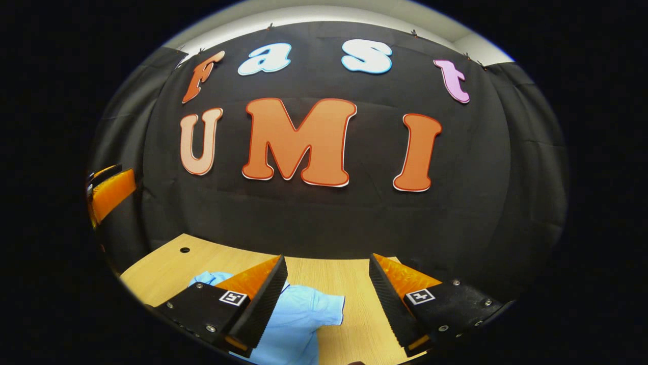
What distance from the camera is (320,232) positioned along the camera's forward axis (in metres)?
0.551

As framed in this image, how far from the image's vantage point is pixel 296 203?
1.721ft

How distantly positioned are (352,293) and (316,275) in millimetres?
153

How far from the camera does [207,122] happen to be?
0.469 meters

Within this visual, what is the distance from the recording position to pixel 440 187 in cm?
49.4

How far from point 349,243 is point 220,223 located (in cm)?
52.3

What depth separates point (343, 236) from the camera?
554 millimetres

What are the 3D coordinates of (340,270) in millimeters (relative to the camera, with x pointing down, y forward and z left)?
(366, 518, -61)

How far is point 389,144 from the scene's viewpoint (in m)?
0.473

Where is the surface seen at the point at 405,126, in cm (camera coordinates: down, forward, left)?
(-20.9, 46.0, -26.5)

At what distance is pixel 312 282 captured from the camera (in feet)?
1.455

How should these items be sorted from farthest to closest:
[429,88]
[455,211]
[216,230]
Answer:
[216,230], [455,211], [429,88]

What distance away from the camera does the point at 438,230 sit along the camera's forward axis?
526 mm

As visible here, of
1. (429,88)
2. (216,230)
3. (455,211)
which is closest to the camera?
(429,88)

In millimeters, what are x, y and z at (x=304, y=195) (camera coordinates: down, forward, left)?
(47, 517, 61)

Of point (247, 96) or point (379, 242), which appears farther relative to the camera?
point (379, 242)

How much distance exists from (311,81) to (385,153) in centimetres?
36.6

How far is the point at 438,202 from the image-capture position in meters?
0.508

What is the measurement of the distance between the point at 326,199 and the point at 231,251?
485 mm

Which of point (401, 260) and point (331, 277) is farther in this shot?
point (401, 260)

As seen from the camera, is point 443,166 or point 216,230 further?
point 216,230

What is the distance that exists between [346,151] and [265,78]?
42.4 cm

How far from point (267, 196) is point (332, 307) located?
450mm
